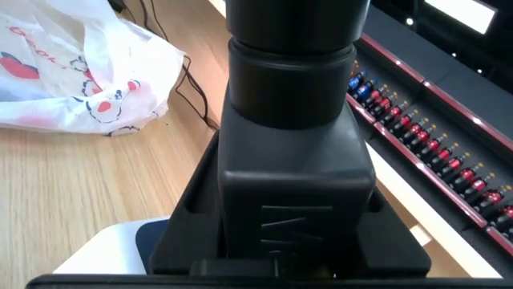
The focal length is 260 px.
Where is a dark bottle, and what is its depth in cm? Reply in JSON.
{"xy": [435, 164], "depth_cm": 166.6}
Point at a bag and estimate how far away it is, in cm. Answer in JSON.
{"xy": [90, 69], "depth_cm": 33.0}
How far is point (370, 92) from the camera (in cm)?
195.3
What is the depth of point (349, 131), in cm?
7.0
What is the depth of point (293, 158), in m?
0.06
